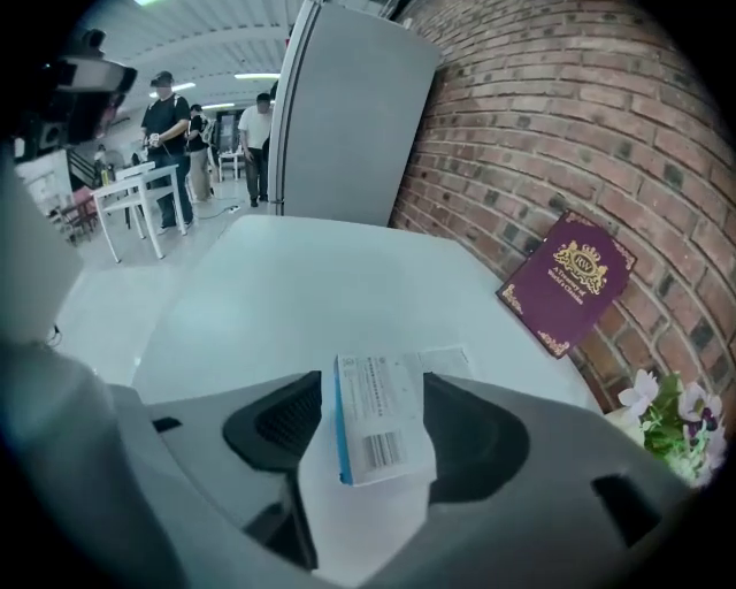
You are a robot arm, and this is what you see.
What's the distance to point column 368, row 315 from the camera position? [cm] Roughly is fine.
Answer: 21
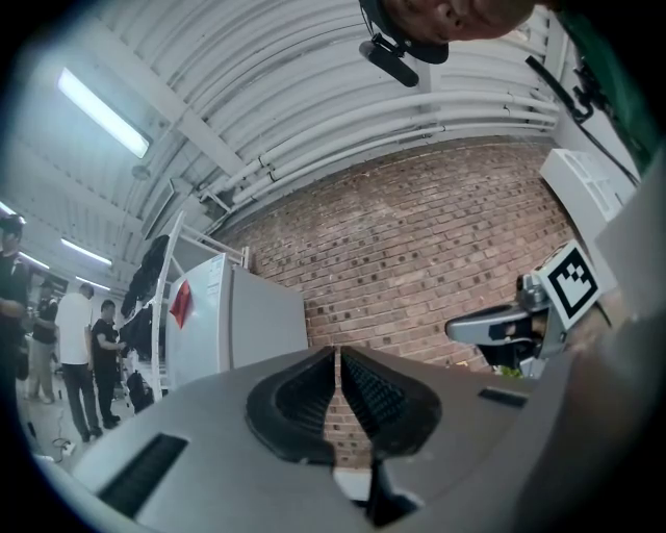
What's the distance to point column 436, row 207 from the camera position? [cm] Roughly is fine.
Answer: 88
